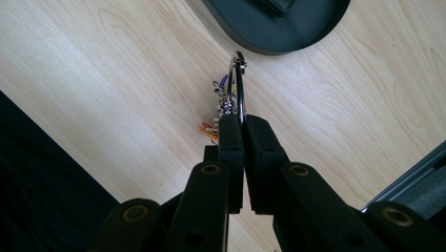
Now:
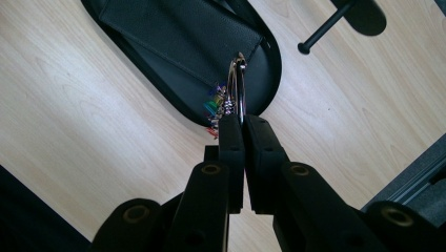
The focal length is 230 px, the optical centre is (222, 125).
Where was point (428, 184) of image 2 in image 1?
[432, 169]
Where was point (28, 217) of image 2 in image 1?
[26, 157]
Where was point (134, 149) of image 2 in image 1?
[162, 76]
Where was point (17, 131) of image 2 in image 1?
[14, 41]
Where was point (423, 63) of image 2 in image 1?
out of view
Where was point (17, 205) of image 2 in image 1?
[12, 140]
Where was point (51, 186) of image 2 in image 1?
[56, 116]
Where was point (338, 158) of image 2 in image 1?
[396, 105]
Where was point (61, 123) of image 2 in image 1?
[73, 35]
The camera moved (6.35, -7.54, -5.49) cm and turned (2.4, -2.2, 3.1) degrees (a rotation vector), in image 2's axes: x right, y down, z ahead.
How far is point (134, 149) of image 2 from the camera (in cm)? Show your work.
In image 1: (162, 76)
Lens distortion: small
With the camera's turn undone = (162, 76) rotated by (-2.4, 2.2, -3.1) degrees = (170, 89)
Parallax in y = 89 - 149 = -60 px
Pixels from centre = 89 - 125 = -36 px
Depth = (focal length * move down - pixels from centre * move ahead) / parallax = (230 * (-7.54) - (-36) * (-5.49)) / (-60) = (-1734.2 - 197.64) / (-60) = -1931.84 / (-60) = 32.2 cm
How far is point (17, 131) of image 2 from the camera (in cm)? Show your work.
In image 1: (14, 41)
Lens distortion: small
With the camera's turn undone = (14, 41) rotated by (-2.4, 2.2, -3.1) degrees = (28, 65)
Parallax in y = 65 - 131 = -66 px
Pixels from centre = 65 - 125 = -60 px
Depth = (focal length * move down - pixels from centre * move ahead) / parallax = (230 * (-7.54) - (-60) * (-5.49)) / (-66) = (-1734.2 - 329.4) / (-66) = -2063.6 / (-66) = 31.3 cm
